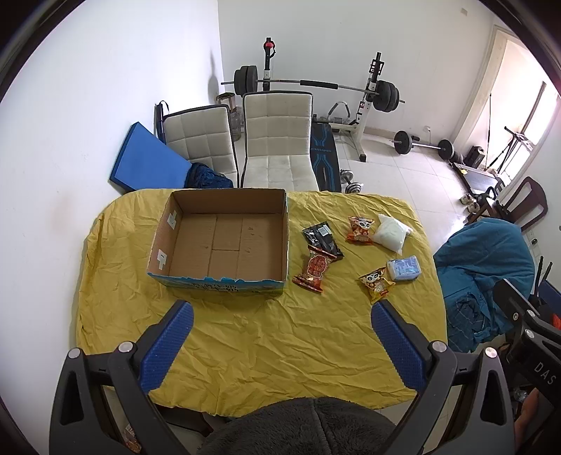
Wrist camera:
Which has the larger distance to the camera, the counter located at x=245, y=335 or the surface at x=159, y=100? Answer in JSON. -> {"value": "surface at x=159, y=100"}
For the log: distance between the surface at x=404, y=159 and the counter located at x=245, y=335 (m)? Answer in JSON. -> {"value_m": 2.482}
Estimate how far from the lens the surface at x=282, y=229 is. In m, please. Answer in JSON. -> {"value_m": 0.599}
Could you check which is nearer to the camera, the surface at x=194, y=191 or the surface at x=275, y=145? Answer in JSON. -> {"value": "surface at x=194, y=191"}
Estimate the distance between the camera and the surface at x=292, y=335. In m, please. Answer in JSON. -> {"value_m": 0.478}
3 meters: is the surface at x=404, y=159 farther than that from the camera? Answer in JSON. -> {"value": false}
